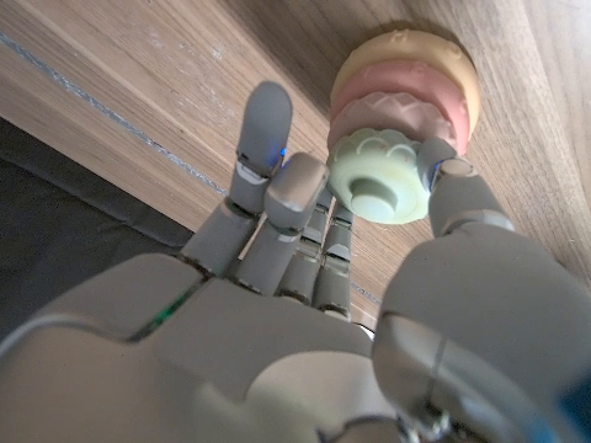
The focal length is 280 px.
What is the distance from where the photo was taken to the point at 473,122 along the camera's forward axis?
0.156 metres

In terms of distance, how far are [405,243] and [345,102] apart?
0.219 meters

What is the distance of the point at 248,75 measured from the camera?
216 mm

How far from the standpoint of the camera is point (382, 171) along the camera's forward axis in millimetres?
126

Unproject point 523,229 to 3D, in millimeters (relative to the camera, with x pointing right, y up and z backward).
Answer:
(203, -7, -229)

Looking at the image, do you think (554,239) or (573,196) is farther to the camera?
(554,239)

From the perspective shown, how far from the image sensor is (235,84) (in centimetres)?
22.8

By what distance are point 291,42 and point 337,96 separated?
0.050m

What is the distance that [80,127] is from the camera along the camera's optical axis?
40.2 centimetres

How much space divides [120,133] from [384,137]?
0.368 metres

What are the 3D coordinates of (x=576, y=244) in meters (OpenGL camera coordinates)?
(0.244, -0.018, -0.220)

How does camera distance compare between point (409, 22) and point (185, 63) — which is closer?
point (409, 22)

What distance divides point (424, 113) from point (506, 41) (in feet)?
0.186

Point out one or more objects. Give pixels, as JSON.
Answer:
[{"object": "pink ring", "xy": [402, 110]}]

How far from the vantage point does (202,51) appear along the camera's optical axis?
215 millimetres

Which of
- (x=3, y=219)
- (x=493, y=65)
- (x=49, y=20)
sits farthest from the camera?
(x=3, y=219)

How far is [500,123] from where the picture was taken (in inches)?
6.51

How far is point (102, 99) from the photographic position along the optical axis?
0.323 meters
